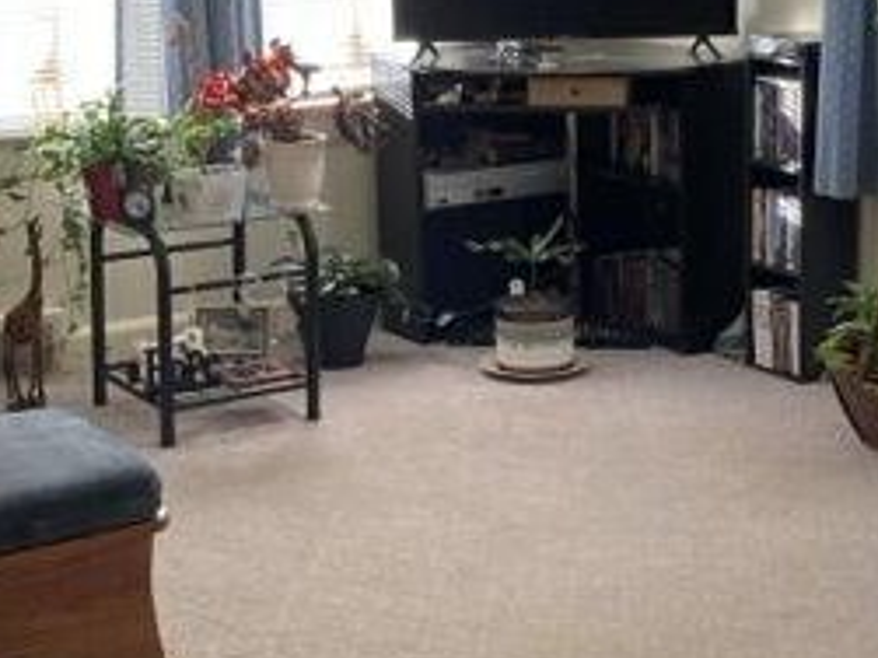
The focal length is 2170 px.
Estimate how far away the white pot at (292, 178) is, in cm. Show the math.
Opposite edges: (297, 135), (297, 215)
True span ~ 19.7 cm
Span in the image = 215 - 135 = 80 px
Distance = focal length * true span / span in the image = 2170 * 19.7 / 80 = 534.4 cm
